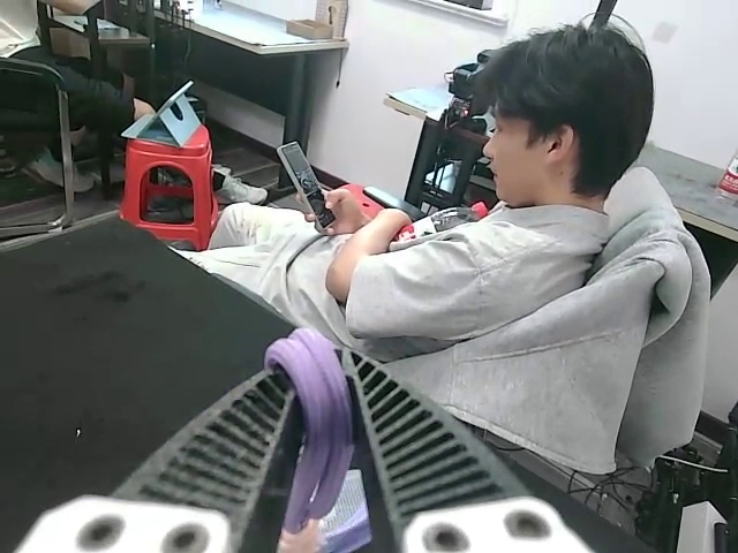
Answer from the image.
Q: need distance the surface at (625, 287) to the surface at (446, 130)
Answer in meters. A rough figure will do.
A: Taking depth into account, the surface at (625, 287) and the surface at (446, 130) are 0.95 metres apart.
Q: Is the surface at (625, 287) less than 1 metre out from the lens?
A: yes
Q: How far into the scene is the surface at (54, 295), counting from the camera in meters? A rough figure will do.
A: The camera sees the surface at (54, 295) at a depth of 0.63 metres.
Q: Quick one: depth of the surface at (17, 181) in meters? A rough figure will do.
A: The surface at (17, 181) lies at roughly 2.16 metres from the camera.
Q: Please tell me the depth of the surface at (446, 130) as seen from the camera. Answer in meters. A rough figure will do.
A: The surface at (446, 130) sits 1.45 metres from the camera.
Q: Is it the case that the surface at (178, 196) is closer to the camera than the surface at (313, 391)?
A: no
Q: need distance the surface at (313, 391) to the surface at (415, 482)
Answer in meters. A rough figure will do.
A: The 3D distance between the surface at (313, 391) and the surface at (415, 482) comes to 0.04 metres.
